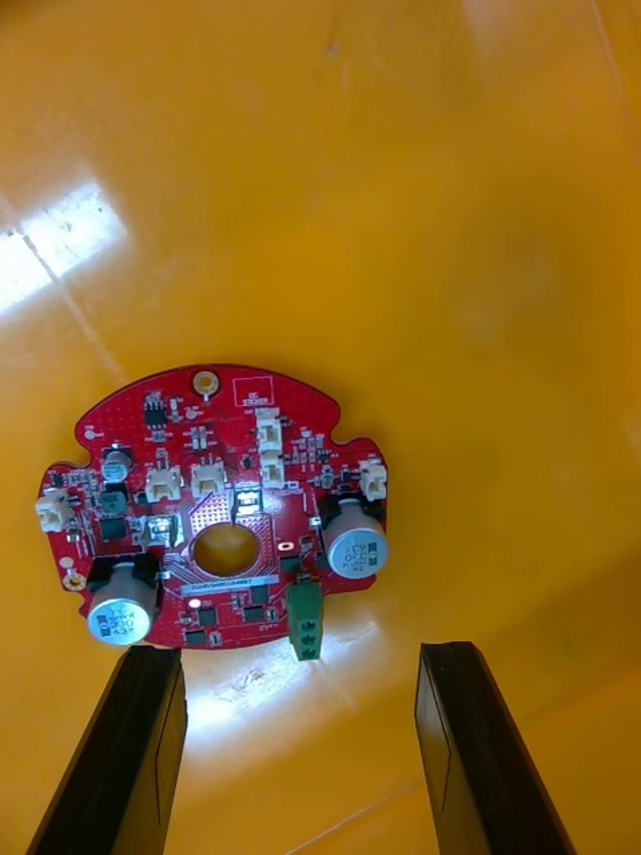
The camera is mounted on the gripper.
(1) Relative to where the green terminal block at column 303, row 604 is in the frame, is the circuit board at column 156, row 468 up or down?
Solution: Up.
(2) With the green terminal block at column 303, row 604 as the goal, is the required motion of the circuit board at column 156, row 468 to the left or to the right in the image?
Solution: Right.
